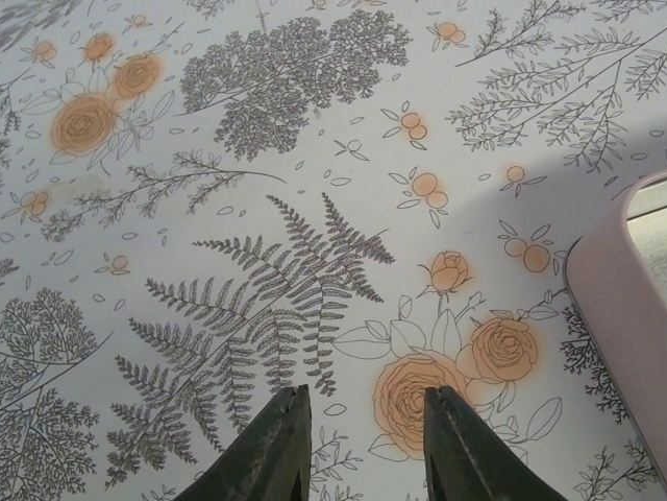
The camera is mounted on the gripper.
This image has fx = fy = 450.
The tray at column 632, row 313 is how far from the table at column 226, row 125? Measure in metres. I'd say 0.207 metres.
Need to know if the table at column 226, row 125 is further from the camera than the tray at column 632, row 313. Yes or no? Yes
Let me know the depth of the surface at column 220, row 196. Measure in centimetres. I'd say 23.2 centimetres.
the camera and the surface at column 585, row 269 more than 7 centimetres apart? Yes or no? Yes
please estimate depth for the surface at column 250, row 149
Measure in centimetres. I'd say 23.9 centimetres.
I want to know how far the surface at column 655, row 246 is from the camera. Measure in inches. Maybe 7.3 inches.
